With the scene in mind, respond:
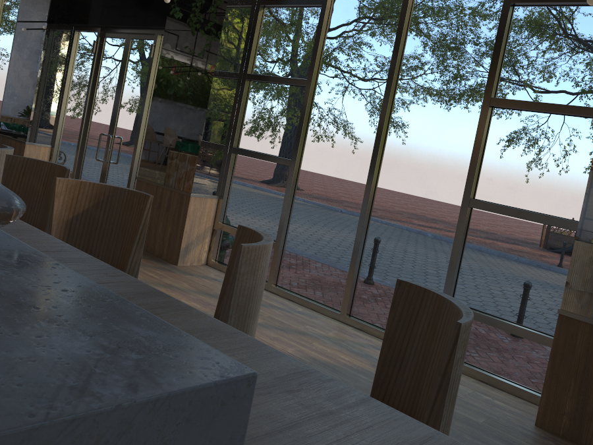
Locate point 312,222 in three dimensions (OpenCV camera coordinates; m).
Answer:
(0.16, 0.00, 5.71)

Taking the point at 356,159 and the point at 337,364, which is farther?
the point at 356,159

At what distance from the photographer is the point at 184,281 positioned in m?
5.81

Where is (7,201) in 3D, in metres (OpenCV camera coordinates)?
(-0.53, -0.04, 1.13)

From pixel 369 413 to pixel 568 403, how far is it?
3164mm

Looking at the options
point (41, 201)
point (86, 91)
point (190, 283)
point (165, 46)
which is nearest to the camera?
point (41, 201)

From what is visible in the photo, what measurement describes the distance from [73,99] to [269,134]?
14.0ft

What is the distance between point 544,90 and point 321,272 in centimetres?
261

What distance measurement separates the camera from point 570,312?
3.62 meters

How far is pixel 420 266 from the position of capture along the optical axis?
4.88 metres

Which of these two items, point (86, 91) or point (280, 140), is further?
point (86, 91)

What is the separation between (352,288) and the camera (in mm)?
5313

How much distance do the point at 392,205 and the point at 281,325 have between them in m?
1.39

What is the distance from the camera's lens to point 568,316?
3.62 m

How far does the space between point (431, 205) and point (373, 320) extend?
45.4 inches

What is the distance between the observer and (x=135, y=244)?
2.82 metres

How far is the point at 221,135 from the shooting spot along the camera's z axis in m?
6.39

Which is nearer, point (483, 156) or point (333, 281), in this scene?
point (483, 156)

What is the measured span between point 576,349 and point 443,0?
3.00m

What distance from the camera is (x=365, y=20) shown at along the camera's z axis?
17.6ft

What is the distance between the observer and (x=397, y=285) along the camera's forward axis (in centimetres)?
187

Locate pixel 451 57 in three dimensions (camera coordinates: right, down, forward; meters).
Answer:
(1.29, -1.39, 4.73)

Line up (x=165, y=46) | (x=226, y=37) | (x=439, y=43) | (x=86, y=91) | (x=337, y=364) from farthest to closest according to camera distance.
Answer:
(x=86, y=91) > (x=165, y=46) > (x=226, y=37) > (x=439, y=43) > (x=337, y=364)
